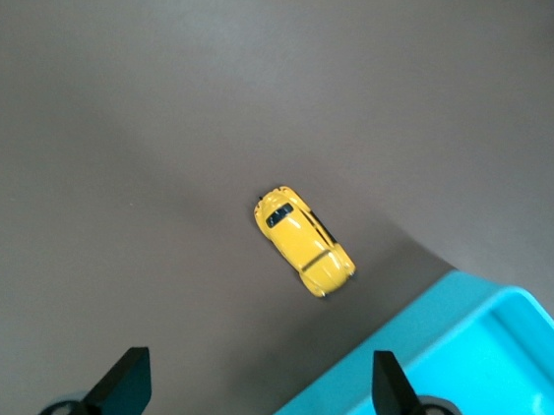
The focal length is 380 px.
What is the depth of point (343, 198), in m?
0.348
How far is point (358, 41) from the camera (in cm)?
33.3
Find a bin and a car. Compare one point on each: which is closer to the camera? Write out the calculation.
Bin: at (446, 377), depth ≈ 35.9 cm
Car: at (302, 240), depth ≈ 32.1 cm
Comparison: 32.1 < 35.9
Closer to the camera: car
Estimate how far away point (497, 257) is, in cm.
34.6
